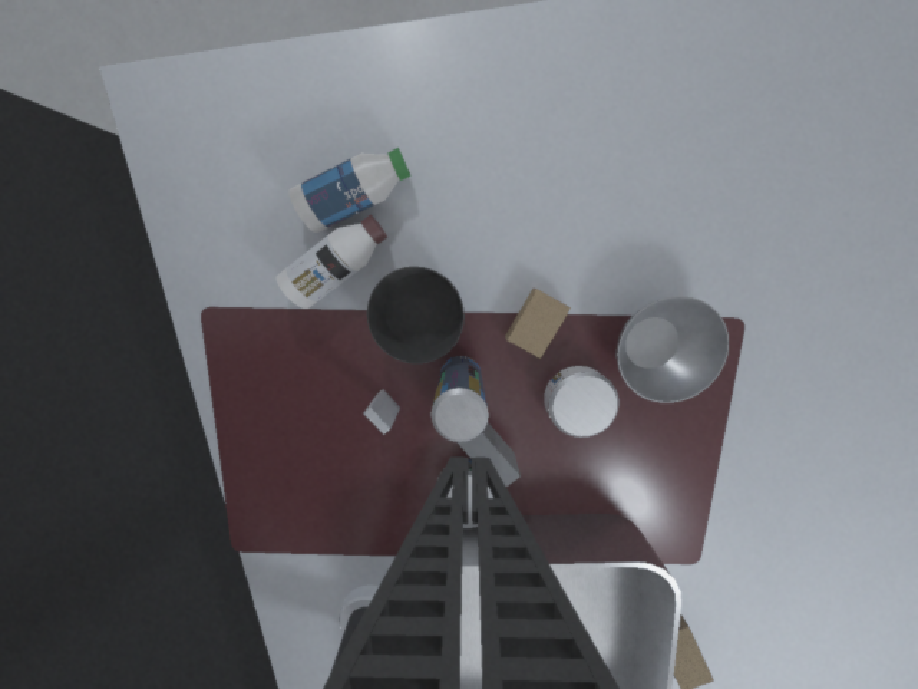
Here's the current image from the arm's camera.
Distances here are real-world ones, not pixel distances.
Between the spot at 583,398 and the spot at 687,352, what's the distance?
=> ~14 cm
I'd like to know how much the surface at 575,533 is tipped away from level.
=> ~90°
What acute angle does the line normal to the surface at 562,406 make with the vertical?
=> ~0°
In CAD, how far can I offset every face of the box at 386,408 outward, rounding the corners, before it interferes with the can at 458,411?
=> ~7 cm
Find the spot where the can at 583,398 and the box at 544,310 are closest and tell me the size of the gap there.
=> ~4 cm
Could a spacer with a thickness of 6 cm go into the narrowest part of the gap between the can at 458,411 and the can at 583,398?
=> yes
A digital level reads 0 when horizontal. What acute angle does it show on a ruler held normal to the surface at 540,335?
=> ~90°
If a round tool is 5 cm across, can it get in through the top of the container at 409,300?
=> yes
